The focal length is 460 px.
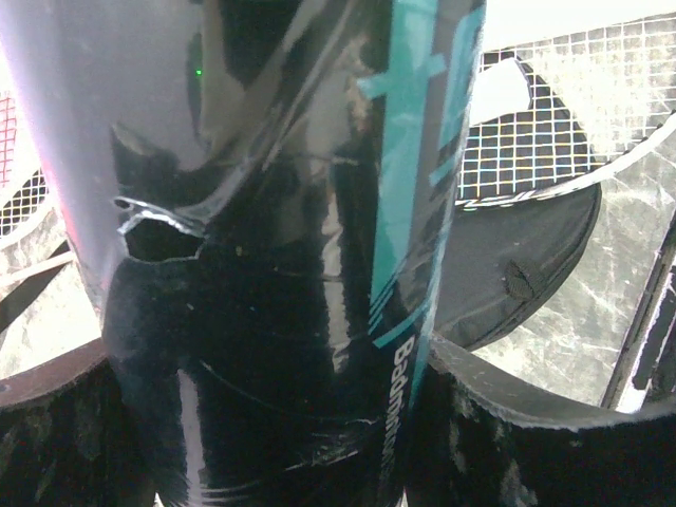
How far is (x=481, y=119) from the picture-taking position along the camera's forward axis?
0.274 m

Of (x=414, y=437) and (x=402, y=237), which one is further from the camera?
(x=414, y=437)

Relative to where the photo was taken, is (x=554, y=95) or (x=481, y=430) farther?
(x=554, y=95)

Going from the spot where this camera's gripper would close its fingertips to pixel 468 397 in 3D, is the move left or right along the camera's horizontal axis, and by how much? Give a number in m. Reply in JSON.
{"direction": "right", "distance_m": 0.038}

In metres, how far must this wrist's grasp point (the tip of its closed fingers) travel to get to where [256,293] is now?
0.088

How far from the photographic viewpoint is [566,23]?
277 millimetres

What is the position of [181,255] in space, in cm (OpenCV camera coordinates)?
(-2.1, 0.0, 5.9)

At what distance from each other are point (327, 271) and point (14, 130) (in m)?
0.424

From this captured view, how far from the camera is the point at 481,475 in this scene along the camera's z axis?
0.068 metres

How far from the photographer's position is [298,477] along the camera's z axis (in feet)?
0.266

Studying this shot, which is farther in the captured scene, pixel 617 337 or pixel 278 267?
pixel 617 337

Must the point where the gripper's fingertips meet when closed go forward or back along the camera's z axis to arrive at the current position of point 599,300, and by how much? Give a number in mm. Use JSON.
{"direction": "forward", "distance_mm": 119}

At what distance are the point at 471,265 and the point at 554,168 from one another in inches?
2.95

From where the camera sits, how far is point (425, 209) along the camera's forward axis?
68 millimetres

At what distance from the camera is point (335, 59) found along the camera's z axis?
0.051 meters

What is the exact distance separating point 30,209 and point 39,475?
397 mm

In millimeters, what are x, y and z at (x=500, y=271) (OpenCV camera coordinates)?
(91, 10, 263)

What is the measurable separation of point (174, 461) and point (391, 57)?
0.076 metres

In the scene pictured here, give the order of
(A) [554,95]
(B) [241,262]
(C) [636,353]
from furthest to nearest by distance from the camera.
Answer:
1. (A) [554,95]
2. (C) [636,353]
3. (B) [241,262]

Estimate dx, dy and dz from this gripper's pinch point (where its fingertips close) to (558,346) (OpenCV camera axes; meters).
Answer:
(0.142, 0.035, 0.118)

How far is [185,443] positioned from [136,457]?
2.8 cm

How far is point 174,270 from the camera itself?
0.198 ft

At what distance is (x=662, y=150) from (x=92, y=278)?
0.313 m

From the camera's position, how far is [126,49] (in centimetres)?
4.7

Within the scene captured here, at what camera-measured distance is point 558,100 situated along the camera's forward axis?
289mm

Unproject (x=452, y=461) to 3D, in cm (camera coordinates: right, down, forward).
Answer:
(2.0, 3.6, 8.0)

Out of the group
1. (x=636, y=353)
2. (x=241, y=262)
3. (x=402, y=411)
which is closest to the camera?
(x=241, y=262)
